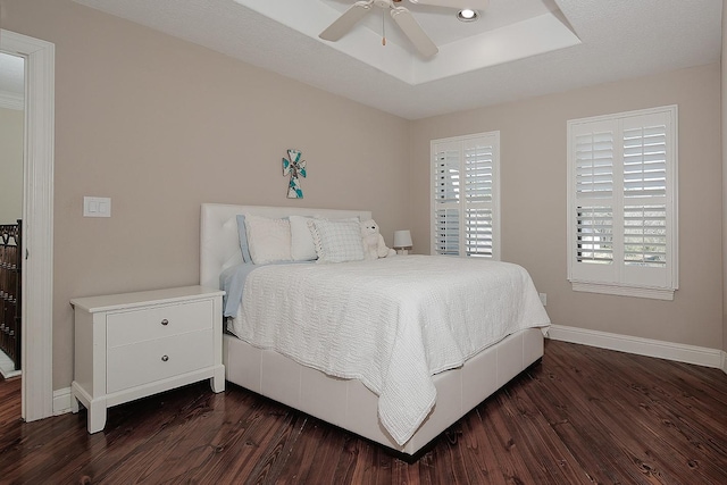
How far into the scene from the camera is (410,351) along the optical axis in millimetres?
1891

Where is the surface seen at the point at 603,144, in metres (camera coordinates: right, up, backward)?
(2.11, 0.86, -3.81)

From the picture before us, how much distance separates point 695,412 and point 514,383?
100cm

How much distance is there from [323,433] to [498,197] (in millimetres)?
3085

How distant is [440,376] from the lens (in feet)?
6.89

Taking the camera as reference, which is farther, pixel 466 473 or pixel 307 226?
pixel 307 226

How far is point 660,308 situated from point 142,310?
3.88m

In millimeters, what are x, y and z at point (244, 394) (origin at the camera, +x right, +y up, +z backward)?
(-750, -962, -2744)

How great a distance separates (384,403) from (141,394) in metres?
1.40

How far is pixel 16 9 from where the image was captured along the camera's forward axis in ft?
7.53

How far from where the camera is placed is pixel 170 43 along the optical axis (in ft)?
9.64

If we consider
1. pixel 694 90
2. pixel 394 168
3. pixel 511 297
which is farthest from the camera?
pixel 394 168

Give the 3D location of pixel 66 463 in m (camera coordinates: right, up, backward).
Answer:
(-1.33, -0.99, -1.94)

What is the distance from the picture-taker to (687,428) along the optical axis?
230 cm

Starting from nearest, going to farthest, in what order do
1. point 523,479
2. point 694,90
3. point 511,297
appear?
point 523,479
point 511,297
point 694,90

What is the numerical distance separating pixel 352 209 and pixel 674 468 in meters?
3.22

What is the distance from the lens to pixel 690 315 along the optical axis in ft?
11.4

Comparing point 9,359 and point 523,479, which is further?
point 9,359

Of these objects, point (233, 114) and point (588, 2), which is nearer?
point (588, 2)

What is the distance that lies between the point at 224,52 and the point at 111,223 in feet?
4.88

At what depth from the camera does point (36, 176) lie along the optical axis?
7.72ft

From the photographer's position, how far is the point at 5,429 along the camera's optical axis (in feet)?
7.39

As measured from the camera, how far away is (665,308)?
359cm
